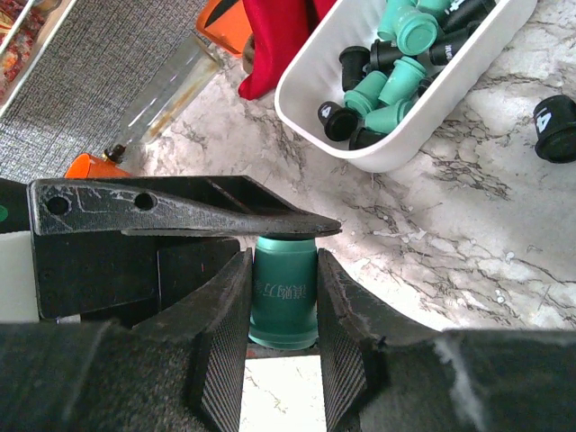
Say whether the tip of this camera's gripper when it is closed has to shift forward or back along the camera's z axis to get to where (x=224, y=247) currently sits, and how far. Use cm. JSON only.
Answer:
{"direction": "forward", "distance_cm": 5.2}

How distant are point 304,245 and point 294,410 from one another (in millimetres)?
241

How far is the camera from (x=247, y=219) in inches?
5.59

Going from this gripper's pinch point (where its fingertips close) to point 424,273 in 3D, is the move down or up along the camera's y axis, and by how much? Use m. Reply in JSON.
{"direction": "down", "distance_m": 0.027}

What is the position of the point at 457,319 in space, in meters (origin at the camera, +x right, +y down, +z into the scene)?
(0.127, 0.077, 0.266)

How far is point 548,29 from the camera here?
0.298 metres

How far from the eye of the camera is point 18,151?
604 mm

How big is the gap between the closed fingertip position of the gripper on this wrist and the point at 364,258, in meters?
0.192

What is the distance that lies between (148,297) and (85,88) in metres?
0.583

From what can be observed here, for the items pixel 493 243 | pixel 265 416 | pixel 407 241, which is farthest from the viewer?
pixel 265 416

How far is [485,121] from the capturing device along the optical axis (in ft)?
0.993

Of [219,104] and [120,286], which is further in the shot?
[219,104]

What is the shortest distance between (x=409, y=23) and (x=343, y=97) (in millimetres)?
105

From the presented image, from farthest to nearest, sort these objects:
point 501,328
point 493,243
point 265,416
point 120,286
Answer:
point 265,416 > point 493,243 > point 501,328 > point 120,286

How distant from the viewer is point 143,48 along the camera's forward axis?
62.5 centimetres

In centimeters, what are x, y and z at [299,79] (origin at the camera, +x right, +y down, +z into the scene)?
(1.0, -14.7, 37.5)

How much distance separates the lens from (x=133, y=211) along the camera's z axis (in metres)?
0.142

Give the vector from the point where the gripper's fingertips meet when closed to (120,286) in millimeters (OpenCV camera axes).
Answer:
(-75, 14, 17)

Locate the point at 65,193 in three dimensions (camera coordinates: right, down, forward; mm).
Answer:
(-87, -9, 136)

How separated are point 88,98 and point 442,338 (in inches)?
28.68

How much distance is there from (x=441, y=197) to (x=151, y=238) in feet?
0.782

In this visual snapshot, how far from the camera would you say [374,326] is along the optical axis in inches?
2.88

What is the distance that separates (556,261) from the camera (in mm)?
243

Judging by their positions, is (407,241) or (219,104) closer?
(407,241)

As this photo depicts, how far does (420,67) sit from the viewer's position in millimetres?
319

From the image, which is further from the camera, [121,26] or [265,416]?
[121,26]

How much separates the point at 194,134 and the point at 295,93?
0.751 ft
